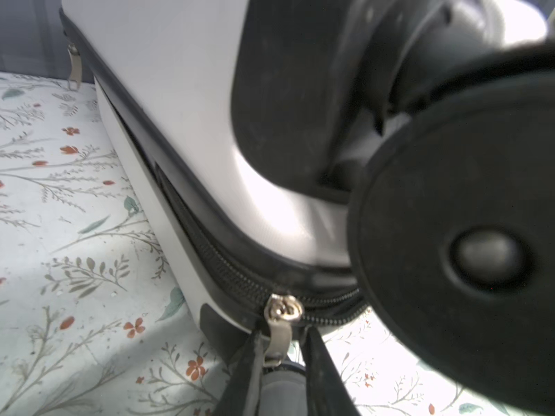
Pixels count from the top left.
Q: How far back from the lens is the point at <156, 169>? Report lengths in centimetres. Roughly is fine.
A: 12 cm or so.
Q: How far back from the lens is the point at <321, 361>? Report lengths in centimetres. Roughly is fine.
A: 7 cm or so.
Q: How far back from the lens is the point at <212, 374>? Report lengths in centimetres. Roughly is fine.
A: 16 cm or so.
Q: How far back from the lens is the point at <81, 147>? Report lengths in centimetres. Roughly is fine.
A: 27 cm or so.
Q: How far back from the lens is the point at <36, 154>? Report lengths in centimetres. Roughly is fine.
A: 24 cm or so.
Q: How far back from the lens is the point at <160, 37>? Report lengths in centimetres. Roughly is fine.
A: 10 cm or so.
